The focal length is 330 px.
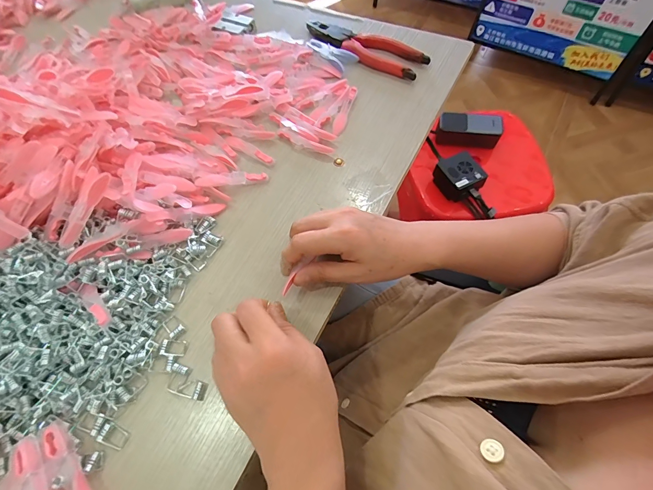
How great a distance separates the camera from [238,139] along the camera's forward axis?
39.8cm

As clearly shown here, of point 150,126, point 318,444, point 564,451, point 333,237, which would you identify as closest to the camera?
point 564,451

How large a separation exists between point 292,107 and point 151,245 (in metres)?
0.23

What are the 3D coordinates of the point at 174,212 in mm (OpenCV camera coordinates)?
(-158, -34, 337)

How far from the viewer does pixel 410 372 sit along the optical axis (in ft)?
1.10

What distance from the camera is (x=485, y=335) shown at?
0.750 ft

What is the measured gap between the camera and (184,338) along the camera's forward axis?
0.984 ft

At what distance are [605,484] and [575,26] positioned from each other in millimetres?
1687

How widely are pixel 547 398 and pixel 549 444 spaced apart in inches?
1.34

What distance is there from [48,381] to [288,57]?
1.502 ft

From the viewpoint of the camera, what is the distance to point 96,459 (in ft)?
0.84

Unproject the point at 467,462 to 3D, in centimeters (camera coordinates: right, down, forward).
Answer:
(7.2, 11.1, 16.6)

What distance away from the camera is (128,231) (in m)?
0.32

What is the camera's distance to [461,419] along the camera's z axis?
0.19 m

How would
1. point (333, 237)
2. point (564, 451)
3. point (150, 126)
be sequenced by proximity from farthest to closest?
point (150, 126) > point (333, 237) > point (564, 451)

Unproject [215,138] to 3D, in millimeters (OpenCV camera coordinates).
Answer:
(-136, -131, 400)

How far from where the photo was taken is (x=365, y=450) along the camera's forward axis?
0.854 feet

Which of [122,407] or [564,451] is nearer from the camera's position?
[564,451]

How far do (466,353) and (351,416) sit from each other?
0.15 m

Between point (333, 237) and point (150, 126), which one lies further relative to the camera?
point (150, 126)

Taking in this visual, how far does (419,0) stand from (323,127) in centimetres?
173.7

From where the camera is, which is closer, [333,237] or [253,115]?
[333,237]

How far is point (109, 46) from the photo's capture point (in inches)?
19.81
